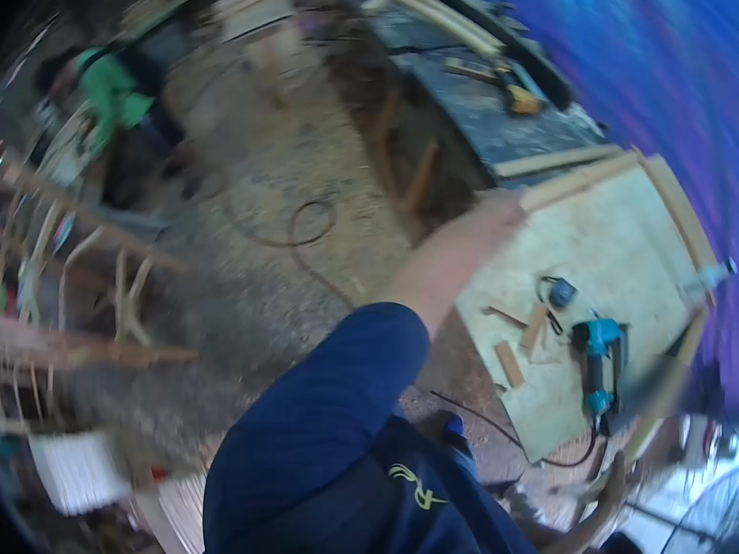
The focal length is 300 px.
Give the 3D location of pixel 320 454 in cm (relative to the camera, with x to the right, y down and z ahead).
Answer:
(-3.1, 10.5, 15.0)

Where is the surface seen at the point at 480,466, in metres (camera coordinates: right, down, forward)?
(0.520, 0.941, 1.157)

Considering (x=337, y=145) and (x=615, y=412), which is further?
(x=337, y=145)

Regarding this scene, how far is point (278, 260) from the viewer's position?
1.500 m

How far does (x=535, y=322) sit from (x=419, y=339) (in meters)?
0.353

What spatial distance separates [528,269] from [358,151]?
135.3 centimetres

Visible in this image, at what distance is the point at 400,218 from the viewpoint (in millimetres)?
1439

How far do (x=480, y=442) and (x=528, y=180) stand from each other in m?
1.187

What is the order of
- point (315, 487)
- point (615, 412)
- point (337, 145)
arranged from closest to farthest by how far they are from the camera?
point (315, 487), point (615, 412), point (337, 145)

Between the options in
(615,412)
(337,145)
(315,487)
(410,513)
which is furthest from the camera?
(337,145)

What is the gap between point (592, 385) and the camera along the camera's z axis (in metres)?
0.432

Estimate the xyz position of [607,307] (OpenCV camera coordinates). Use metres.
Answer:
(0.522, 0.073, 0.492)

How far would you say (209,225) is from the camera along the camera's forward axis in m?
1.543

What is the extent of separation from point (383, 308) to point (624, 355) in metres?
0.571

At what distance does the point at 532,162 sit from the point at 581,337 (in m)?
0.428

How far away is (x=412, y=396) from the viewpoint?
1.275 metres

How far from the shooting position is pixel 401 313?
0.886 feet

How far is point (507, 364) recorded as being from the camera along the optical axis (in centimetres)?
49.8

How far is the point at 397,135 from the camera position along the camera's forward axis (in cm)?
142.3

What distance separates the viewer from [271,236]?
1.523 meters

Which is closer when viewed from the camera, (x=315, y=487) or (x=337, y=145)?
(x=315, y=487)

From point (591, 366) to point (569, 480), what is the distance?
1.198 metres
